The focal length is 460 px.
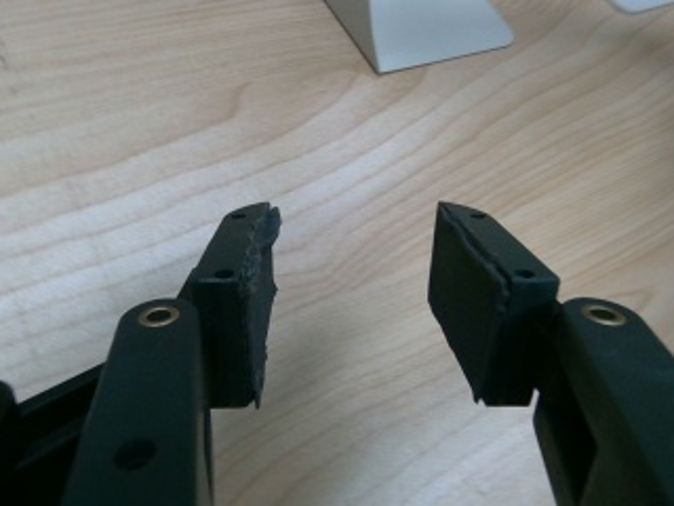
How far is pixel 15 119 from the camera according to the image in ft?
0.445

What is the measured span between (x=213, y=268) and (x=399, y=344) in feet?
0.241

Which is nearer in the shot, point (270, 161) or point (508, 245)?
point (508, 245)

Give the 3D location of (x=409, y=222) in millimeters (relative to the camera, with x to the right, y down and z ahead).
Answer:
(24, -10, 156)

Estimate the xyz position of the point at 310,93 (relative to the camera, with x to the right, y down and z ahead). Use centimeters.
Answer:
(-1.0, -5.9, 17.1)

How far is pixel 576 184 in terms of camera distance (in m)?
0.185

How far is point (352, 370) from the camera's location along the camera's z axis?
12.8cm

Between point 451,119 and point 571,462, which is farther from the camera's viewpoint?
point 451,119

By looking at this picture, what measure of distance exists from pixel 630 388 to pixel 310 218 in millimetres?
104

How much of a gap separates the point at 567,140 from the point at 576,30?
0.081 metres

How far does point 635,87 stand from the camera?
0.741 feet

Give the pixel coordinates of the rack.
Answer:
[424, 32]

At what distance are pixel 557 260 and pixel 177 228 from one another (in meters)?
0.129

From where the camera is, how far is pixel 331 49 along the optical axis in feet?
0.604

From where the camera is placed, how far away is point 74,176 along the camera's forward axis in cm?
13.3

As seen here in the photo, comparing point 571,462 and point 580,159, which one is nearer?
point 571,462

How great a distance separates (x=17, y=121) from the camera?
0.445ft

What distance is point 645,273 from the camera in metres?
0.173
